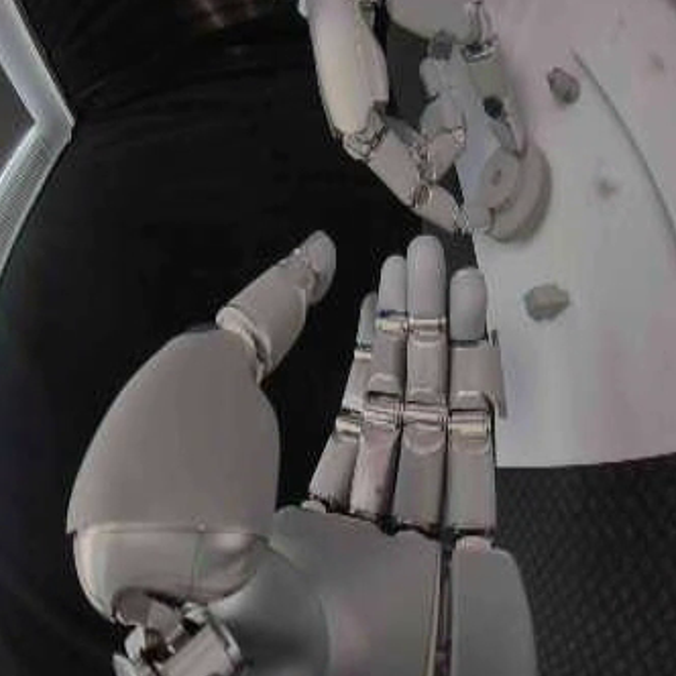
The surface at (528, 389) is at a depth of 0.172 metres.
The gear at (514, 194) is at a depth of 0.162 metres.
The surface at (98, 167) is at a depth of 0.855 metres.
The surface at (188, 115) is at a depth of 0.955 metres.
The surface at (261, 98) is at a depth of 0.992 metres.
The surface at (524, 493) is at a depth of 0.167 metres.
